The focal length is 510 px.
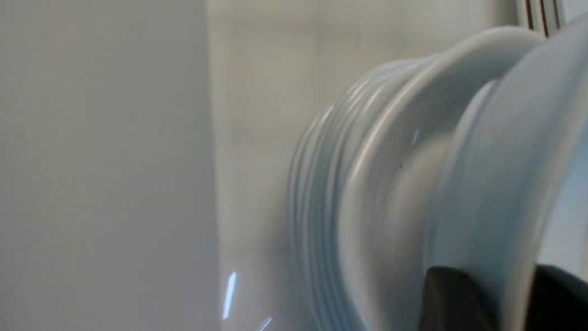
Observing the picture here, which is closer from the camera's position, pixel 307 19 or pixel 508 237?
pixel 508 237

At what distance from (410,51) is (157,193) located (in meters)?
0.140

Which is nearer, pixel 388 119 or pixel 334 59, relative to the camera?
pixel 388 119

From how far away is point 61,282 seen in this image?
0.634 ft

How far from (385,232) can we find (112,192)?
107mm

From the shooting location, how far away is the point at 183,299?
209mm

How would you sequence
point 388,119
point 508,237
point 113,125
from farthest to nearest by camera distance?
1. point 113,125
2. point 388,119
3. point 508,237

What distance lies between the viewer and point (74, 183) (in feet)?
0.641

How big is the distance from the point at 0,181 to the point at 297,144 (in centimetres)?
11.5

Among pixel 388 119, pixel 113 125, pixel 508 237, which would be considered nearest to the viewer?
pixel 508 237

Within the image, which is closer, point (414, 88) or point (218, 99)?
point (414, 88)

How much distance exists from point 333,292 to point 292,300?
0.059m

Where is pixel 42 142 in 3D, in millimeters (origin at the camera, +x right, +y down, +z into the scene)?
(-93, -8, 192)

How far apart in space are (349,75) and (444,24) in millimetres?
62

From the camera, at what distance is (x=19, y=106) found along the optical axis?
189mm

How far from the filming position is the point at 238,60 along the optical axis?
0.220 m

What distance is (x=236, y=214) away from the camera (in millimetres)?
218

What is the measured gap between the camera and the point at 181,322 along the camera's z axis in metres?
0.209

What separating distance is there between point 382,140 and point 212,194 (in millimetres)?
85

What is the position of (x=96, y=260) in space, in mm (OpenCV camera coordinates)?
(-76, 37, 198)

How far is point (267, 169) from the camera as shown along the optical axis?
224 mm

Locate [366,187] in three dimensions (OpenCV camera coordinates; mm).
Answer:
(23, 7, 160)

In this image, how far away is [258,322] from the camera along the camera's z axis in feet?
0.725
